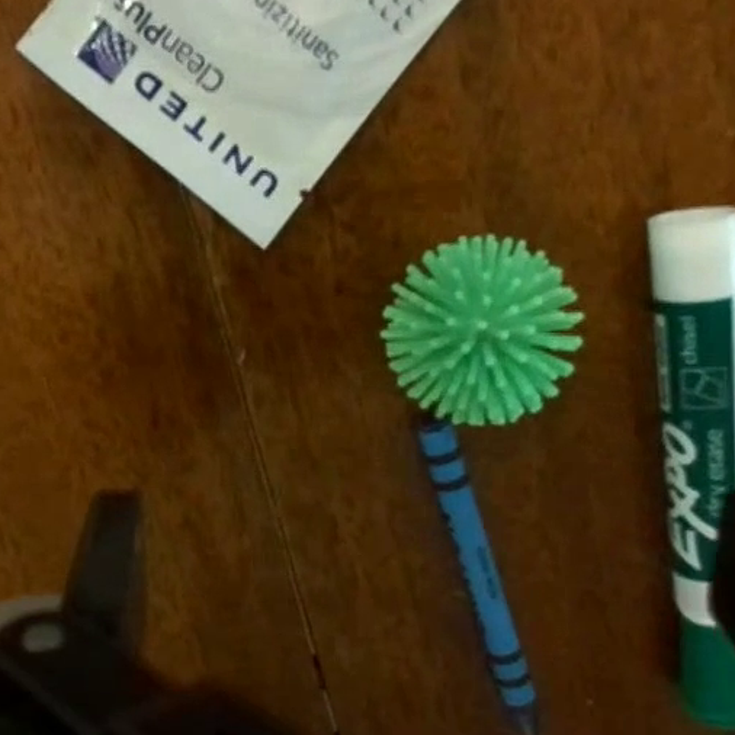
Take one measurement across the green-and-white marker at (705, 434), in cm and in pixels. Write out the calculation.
Real span ≈ 12.1 cm
Edges: (695, 207), (719, 728)
Span in the image = √((719 - 695)² + (728 - 207)²) = 522 px
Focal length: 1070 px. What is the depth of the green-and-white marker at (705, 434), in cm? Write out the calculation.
Distance from the camera = focal length × real span / span in the image = 1070 × 12.1 / 522 = 24.8 cm
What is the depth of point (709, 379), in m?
0.226
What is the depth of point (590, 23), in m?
0.223
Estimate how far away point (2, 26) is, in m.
0.215
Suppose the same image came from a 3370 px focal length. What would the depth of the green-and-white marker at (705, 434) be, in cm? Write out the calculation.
Distance from the camera = focal length × real span / span in the image = 3370 × 12.1 / 522 = 78.1 cm
